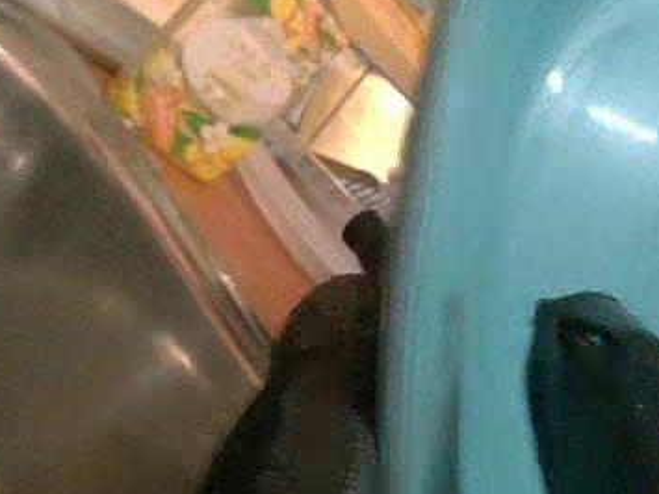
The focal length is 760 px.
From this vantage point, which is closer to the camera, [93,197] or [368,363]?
[368,363]

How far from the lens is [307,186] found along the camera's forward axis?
20.79 inches

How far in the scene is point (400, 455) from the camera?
0.222 feet

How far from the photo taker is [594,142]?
127 mm

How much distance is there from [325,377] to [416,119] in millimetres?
25

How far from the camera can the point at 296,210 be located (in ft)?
1.603

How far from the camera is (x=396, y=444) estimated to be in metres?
0.067

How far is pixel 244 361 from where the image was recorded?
0.314 metres

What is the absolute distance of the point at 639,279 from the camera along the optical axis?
5.27 inches

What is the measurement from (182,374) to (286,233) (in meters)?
0.174

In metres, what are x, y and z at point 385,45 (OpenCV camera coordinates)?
(0.053, -0.188, 0.706)

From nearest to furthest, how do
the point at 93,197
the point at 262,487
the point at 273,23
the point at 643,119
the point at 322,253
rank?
1. the point at 262,487
2. the point at 643,119
3. the point at 93,197
4. the point at 273,23
5. the point at 322,253

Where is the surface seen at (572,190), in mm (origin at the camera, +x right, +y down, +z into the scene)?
(41, -9, 122)

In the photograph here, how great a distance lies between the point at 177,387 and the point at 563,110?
0.237 m

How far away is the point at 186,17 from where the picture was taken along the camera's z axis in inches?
16.18

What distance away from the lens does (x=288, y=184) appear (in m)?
0.509

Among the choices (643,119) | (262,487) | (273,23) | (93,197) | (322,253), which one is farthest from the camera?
(322,253)

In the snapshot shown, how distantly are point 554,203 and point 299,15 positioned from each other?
31.6 centimetres

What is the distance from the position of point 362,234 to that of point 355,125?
12.0 cm

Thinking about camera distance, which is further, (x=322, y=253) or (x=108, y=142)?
(x=322, y=253)

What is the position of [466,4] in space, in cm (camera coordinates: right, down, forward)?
(1.2, -2.1, 6.6)

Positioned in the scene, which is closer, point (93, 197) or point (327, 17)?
point (93, 197)

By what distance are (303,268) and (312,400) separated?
406 mm
